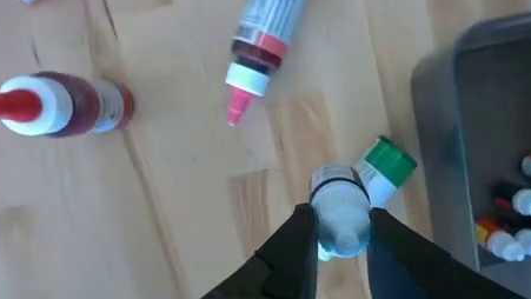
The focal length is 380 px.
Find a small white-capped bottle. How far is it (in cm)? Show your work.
Pixel: (340, 201)
Edge pixels: (315, 215), (370, 206)
Size in pixels = sqrt((370 - 315)^2 + (215 - 206)^2) = 56 px
Physical size: about 1.6 cm
Distance = focal length * physical size / size in pixels = 380 * 1.6 / 56 = 10.9 cm
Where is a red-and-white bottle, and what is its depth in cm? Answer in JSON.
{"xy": [47, 104], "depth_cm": 17.4}
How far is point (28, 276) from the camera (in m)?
0.277
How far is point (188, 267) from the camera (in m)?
0.289
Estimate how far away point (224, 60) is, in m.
0.270
